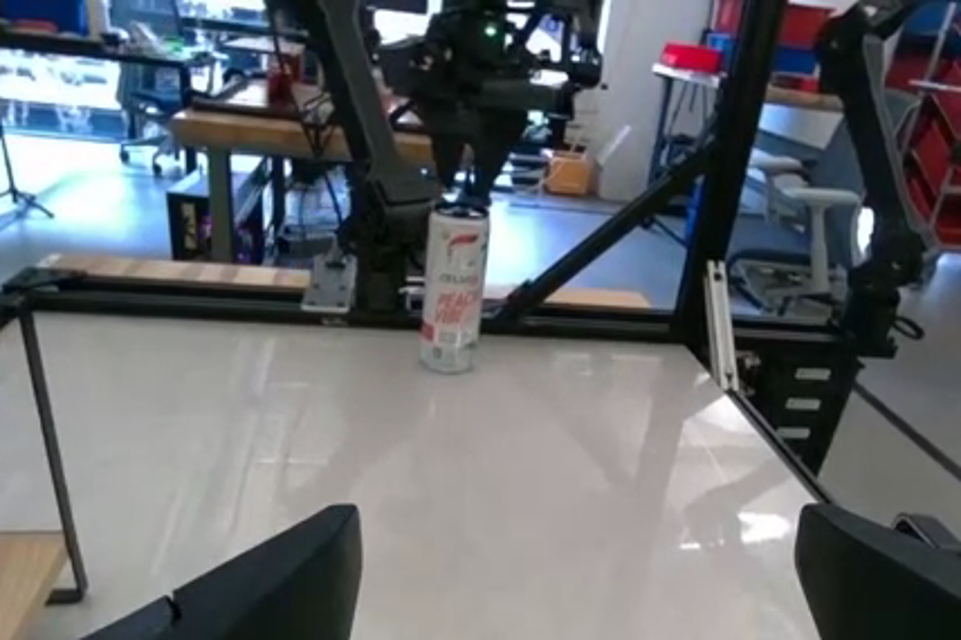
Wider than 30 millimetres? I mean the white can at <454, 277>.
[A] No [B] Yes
B
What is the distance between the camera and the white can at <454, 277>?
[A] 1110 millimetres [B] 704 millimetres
B
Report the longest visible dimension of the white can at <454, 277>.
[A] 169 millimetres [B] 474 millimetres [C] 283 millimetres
A
